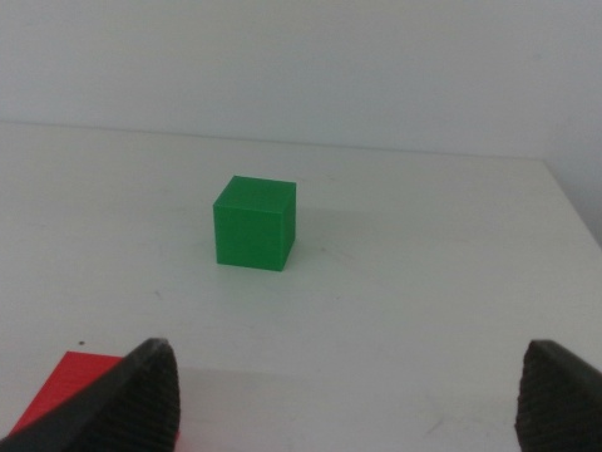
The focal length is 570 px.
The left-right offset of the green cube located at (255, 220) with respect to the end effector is 5.5 centimeters to the left.
